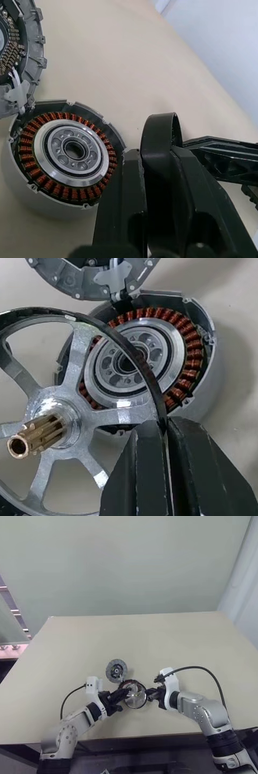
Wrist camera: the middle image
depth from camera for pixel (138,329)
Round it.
18 centimeters.
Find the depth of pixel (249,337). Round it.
17 centimeters.
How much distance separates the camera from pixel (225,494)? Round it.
6 centimeters.
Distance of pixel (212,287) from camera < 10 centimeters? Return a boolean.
False
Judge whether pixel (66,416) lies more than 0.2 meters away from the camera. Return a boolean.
False
